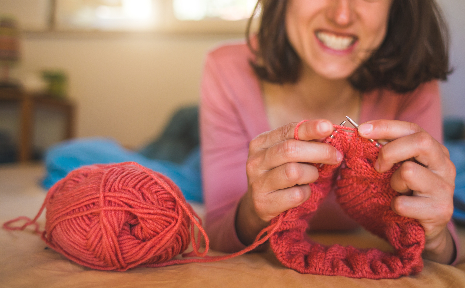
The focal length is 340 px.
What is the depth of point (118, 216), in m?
0.458
